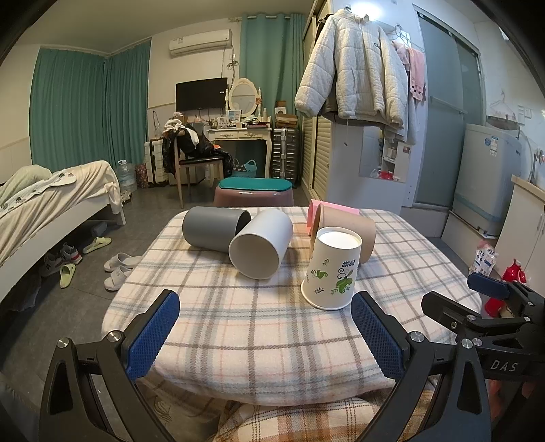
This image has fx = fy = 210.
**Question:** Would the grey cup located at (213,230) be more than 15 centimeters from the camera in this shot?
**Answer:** Yes

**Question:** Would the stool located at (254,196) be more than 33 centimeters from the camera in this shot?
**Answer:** Yes

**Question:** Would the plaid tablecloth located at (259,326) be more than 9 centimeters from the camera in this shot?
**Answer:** Yes

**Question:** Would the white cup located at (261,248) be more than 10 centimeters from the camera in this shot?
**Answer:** Yes

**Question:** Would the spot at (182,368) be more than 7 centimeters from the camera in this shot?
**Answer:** Yes

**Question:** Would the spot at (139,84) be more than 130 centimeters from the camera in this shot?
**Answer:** Yes

